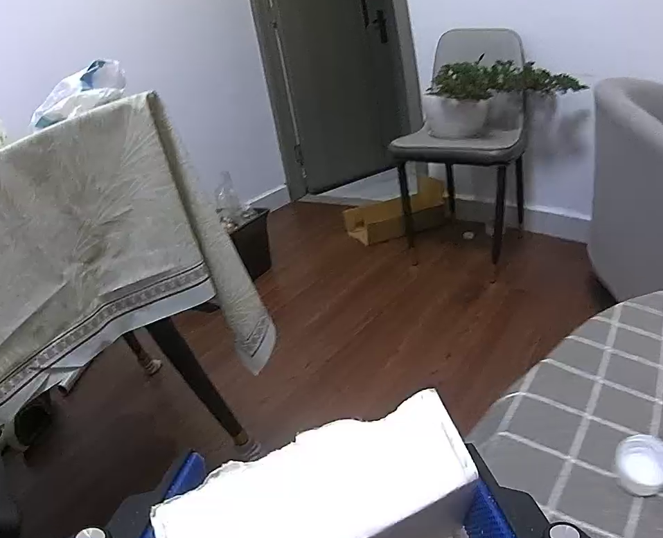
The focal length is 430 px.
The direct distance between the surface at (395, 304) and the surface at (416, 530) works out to 120.8 cm.
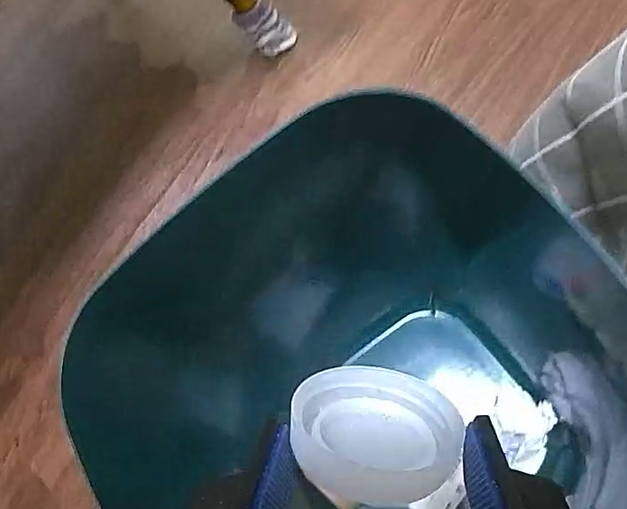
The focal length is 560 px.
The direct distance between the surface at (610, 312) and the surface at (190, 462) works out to 25.0 cm.
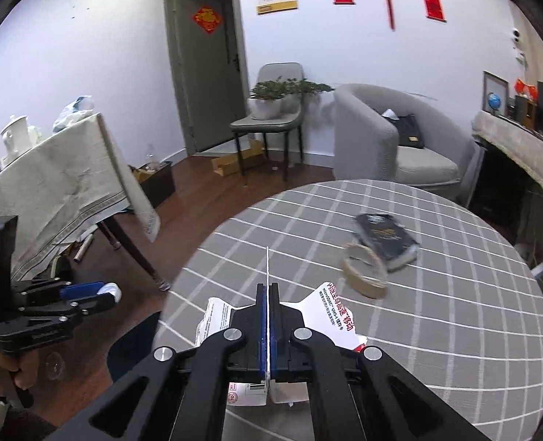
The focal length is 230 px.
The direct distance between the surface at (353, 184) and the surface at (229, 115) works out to 250.3 cm.
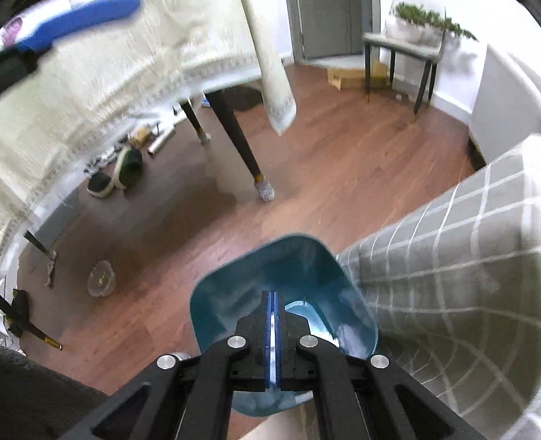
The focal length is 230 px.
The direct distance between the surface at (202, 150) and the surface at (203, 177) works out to 21.5 cm.
